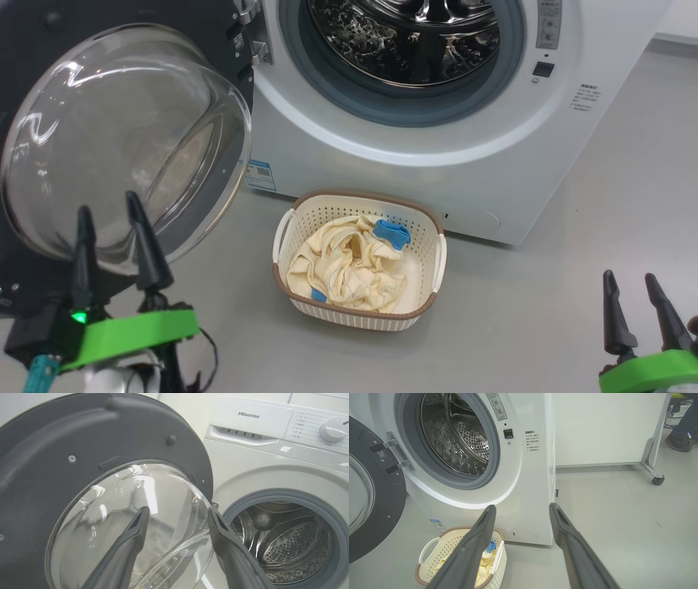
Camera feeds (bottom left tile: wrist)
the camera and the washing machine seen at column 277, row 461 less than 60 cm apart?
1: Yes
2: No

1

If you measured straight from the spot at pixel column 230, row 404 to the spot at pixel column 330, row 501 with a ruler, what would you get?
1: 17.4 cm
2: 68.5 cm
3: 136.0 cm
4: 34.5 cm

4

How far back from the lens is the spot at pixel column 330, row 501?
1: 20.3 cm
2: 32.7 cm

2

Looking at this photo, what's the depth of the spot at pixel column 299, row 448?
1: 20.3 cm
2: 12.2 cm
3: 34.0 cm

3

